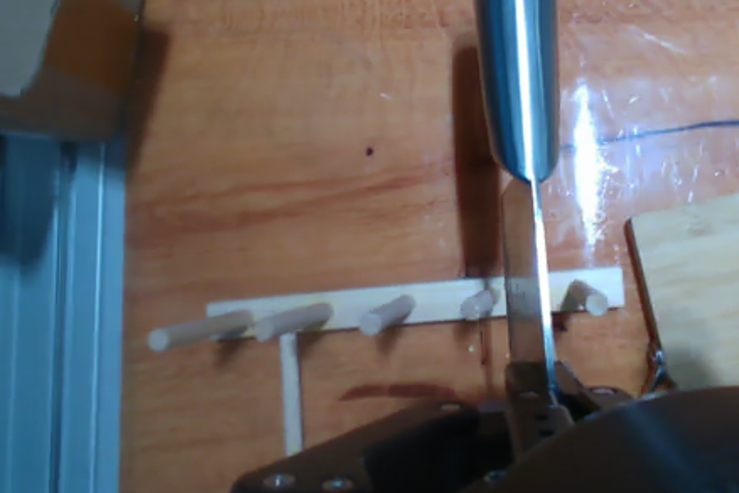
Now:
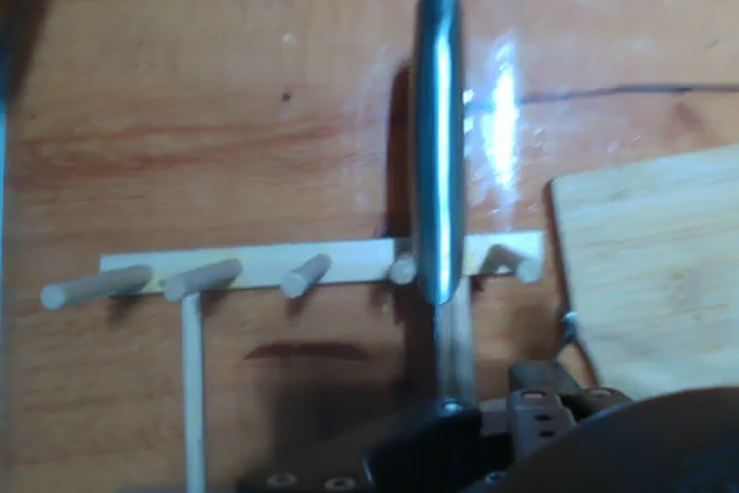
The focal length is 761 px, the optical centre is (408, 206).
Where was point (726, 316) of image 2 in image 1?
out of view
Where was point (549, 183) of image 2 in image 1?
[629, 221]
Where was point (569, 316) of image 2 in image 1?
[658, 355]
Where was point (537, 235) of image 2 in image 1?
[618, 272]
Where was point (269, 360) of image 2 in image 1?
[361, 401]
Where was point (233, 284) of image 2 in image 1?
[324, 326]
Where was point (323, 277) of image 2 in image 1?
[407, 318]
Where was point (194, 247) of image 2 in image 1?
[290, 295]
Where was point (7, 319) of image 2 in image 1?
[128, 367]
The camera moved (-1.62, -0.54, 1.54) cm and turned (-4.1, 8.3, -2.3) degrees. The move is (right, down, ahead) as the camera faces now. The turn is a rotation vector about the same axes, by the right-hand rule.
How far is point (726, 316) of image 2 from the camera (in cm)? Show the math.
Match in image 1: out of view, so can't triangulate
Depth: about 36.5 cm
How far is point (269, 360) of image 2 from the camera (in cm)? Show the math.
Match in image 1: (361, 401)
Lens distortion: small
With the camera's turn undone = (361, 401) rotated by (4.1, -8.3, 2.3) degrees = (243, 343)
Parallax in x = 243 - 269 = -26 px
Pixels from centre = 243 - 408 = -165 px
Depth = (focal length * move right - pixels from centre * move ahead) / parallax = (761 * (-1.62) - (-165) * 1.54) / (-26) = (-1232.82 - (-254.1)) / (-26) = -978.72 / (-26) = 37.6 cm
